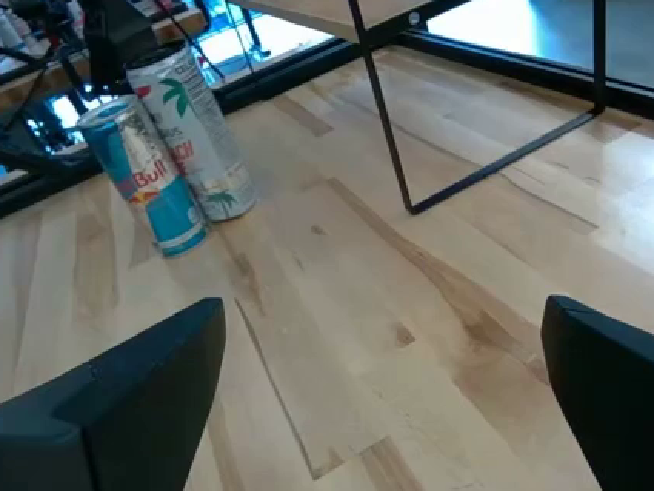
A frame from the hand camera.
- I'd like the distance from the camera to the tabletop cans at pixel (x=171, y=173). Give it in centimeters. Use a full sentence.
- From the viewpoint of this photo, the tabletop cans at pixel (x=171, y=173) is 44.2 centimeters away.
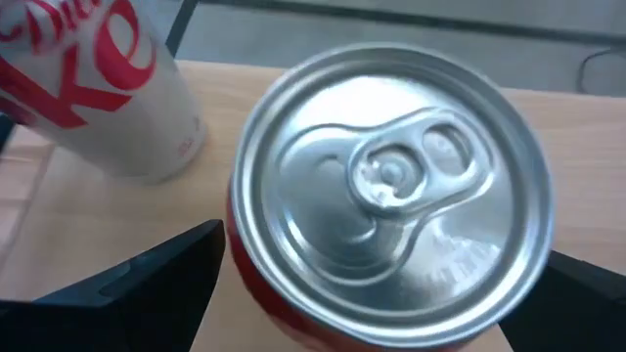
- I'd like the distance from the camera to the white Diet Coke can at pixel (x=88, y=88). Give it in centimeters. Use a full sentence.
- From the viewpoint of this photo, the white Diet Coke can at pixel (x=88, y=88) is 10.5 centimeters away.
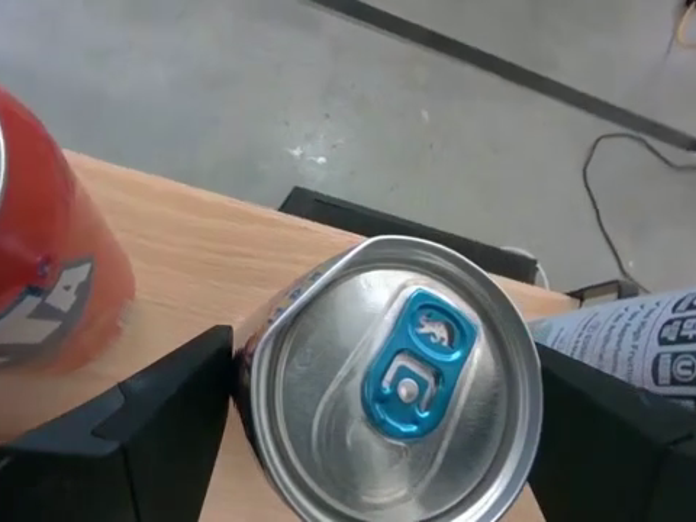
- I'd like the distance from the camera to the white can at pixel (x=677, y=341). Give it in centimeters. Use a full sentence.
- From the viewpoint of this photo, the white can at pixel (x=677, y=341) is 10.3 centimeters away.
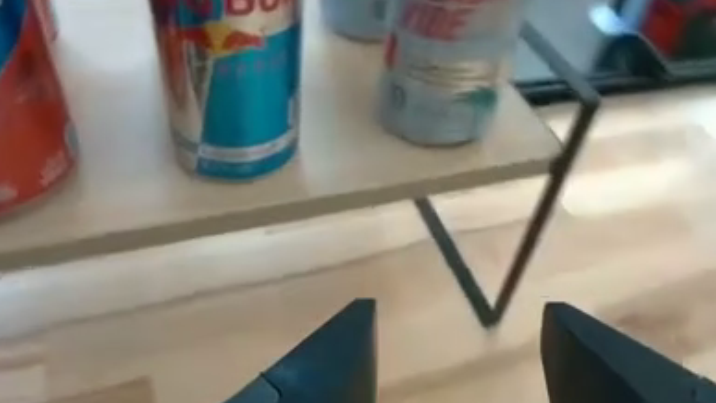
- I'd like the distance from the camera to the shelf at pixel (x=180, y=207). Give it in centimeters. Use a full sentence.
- From the viewpoint of this photo, the shelf at pixel (x=180, y=207) is 24.0 centimeters away.
